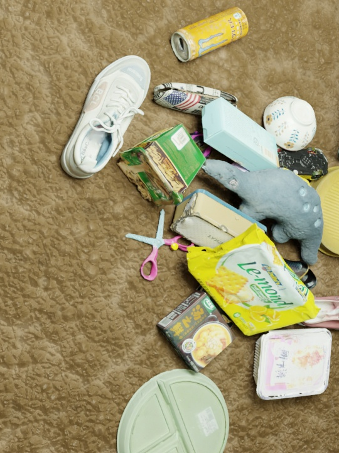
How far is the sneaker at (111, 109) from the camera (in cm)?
96.3
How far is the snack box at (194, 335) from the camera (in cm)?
107.9
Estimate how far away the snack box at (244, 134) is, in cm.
107.2
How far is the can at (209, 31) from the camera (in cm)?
107.5
